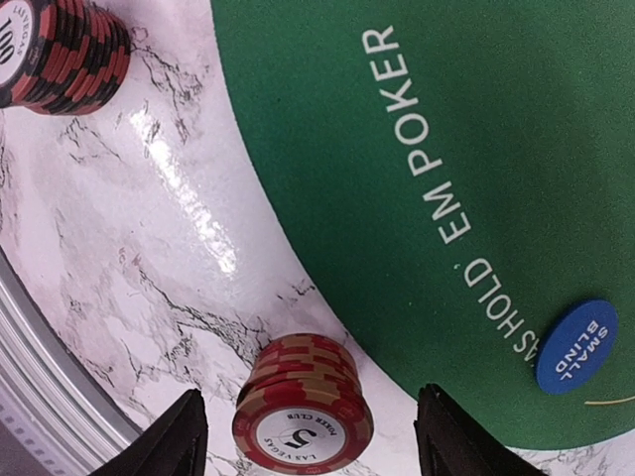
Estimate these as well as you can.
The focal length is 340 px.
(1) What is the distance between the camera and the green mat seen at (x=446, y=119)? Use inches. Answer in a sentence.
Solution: Along the camera's viewing axis, the green mat seen at (x=446, y=119) is 3.7 inches out.
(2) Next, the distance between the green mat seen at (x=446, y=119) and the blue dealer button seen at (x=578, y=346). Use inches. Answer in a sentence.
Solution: The estimated distance from the blue dealer button seen at (x=578, y=346) to the green mat seen at (x=446, y=119) is 4.4 inches.
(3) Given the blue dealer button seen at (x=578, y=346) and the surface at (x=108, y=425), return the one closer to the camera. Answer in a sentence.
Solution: In this photo, of the blue dealer button seen at (x=578, y=346) and the surface at (x=108, y=425), the one closer to the camera is the blue dealer button seen at (x=578, y=346).
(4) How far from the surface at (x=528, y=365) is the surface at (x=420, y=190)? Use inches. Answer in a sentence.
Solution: The distance of the surface at (x=420, y=190) from the surface at (x=528, y=365) is about 3.6 inches.
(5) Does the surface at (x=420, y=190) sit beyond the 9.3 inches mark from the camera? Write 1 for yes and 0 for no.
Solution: 0
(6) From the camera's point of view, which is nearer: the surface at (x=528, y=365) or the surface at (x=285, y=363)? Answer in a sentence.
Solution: Of the surface at (x=285, y=363) and the surface at (x=528, y=365), the one nearer the lens is the surface at (x=285, y=363).
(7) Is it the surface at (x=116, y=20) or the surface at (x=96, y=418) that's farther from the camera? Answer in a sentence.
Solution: Of the surface at (x=116, y=20) and the surface at (x=96, y=418), the one farther from the camera is the surface at (x=96, y=418).
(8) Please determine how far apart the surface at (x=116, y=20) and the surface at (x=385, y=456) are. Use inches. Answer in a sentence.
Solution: The surface at (x=385, y=456) lies at a distance from the surface at (x=116, y=20) of about 8.2 inches.
